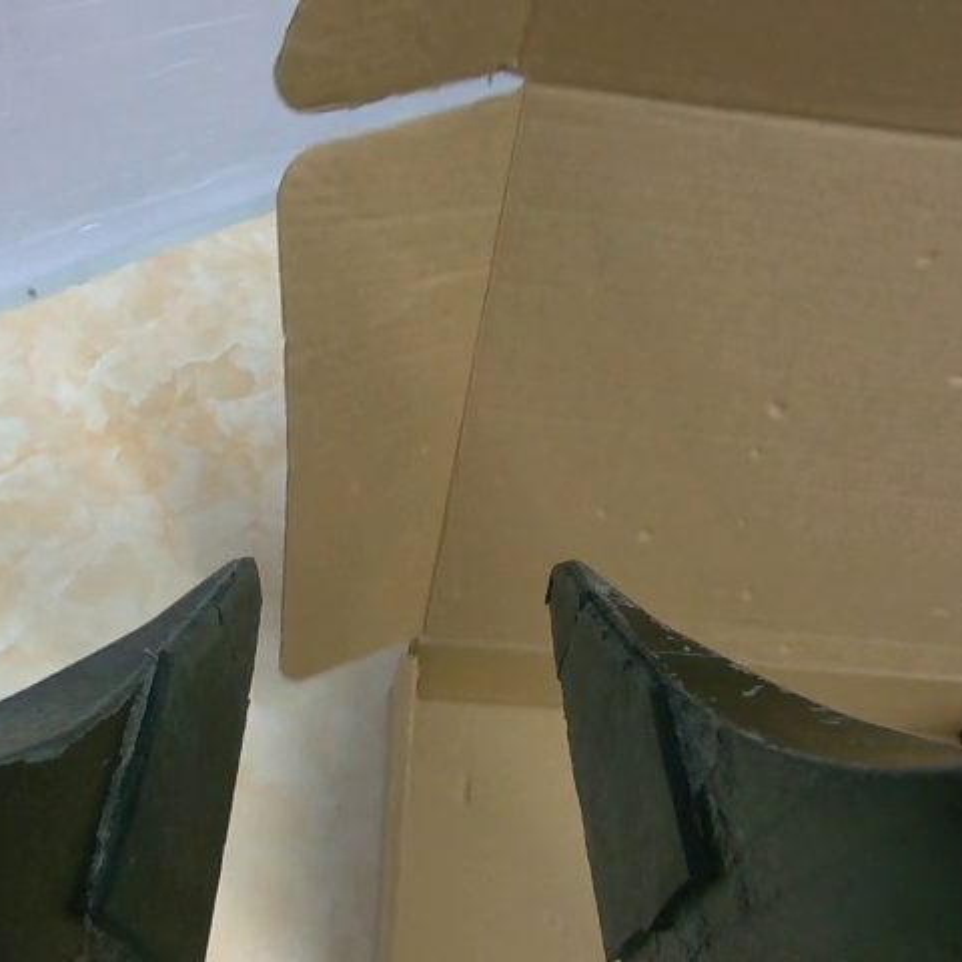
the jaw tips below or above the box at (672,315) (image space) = Below.
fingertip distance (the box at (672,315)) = 3.6 inches.
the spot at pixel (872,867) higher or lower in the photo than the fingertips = Lower.
